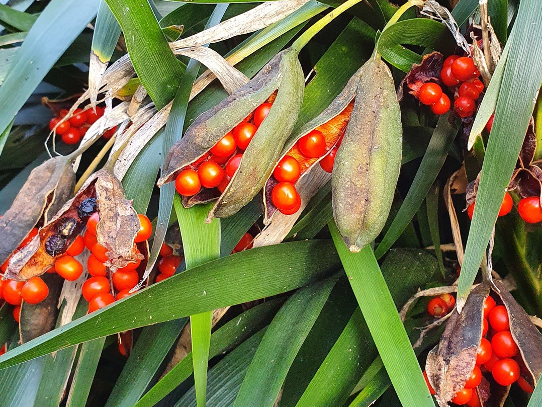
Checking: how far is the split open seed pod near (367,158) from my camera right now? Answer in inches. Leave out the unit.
8.4
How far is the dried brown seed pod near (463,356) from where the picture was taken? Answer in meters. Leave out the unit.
0.216
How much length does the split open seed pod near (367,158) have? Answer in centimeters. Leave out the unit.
5.5
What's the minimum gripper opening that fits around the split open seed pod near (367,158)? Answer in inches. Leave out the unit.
0.7
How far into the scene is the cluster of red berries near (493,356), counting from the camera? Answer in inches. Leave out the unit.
9.4
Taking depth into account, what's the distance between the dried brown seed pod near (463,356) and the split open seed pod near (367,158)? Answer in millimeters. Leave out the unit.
64
